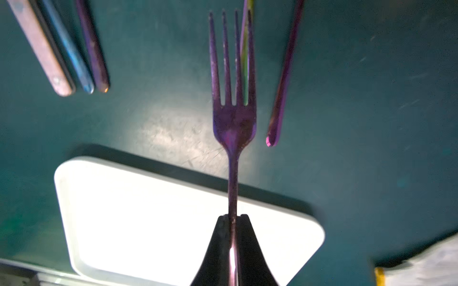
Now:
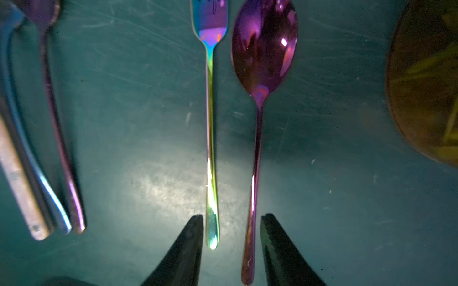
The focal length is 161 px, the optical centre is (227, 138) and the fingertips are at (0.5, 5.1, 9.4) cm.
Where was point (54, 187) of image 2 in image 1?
[69, 37]
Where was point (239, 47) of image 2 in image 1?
out of view
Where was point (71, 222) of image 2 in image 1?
[93, 79]
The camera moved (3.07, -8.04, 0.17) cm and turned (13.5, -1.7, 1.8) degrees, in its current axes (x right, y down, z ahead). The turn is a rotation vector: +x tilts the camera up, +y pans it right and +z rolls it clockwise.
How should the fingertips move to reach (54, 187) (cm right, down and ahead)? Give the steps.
In image 1: (69, 37)
Lens distortion: small, but non-square pixels can throw off triangulation
Estimated depth ≈ 13.9 cm
Right of the camera ≈ -15.1 cm
Down from the camera ≈ 4.0 cm
From the fingertips = (right, down, depth) − fingertips = (-15.1, 4.0, 13.9) − (0.5, 5.1, 9.4) = (-15.6, -1.1, 4.5) cm
Between the fingers? no
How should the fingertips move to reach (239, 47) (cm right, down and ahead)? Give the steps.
In image 1: out of view, so can't triangulate
Estimated depth ≈ 10.5 cm
Right of the camera ≈ 0.8 cm
Down from the camera ≈ -5.6 cm
From the fingertips = (right, down, depth) − fingertips = (0.8, -5.6, 10.5) − (0.5, 5.1, 9.4) = (0.3, -10.7, 1.1) cm
Between the fingers? no
